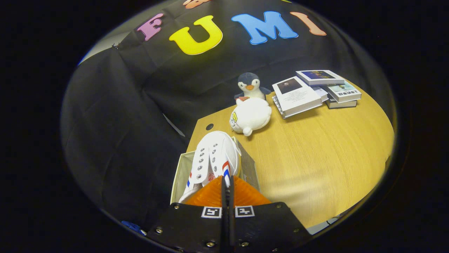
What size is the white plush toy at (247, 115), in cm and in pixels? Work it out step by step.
True size ≈ 15.2 cm
Opposite edges: (233, 110), (268, 122)
Size in pixels = √((268 - 233)² + (122 - 110)²) = 37 px
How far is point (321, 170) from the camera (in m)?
0.232
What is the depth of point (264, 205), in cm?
6.9
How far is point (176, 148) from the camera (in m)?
0.951
